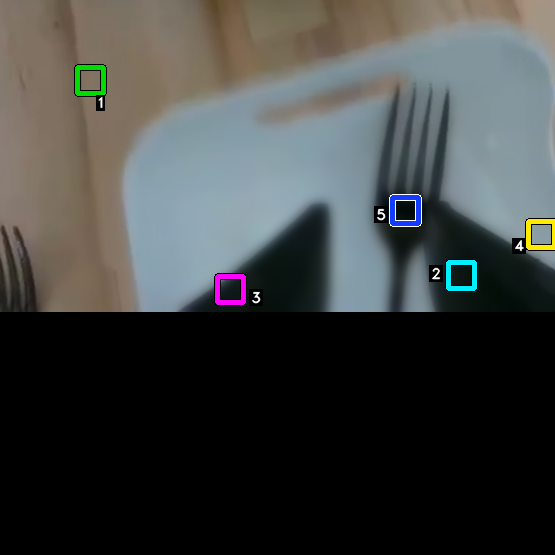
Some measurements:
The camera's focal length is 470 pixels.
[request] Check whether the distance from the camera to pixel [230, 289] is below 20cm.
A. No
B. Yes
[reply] B
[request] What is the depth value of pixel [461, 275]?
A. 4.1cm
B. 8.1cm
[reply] B
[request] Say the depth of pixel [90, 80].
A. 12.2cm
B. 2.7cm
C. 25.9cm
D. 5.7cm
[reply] C
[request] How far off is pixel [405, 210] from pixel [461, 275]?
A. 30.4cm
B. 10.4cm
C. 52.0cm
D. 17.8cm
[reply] B
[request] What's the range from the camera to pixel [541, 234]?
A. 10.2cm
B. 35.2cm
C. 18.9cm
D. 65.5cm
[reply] C
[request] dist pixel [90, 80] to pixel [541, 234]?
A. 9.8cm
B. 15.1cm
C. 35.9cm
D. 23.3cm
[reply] D
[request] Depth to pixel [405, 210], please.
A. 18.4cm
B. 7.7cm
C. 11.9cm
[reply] A
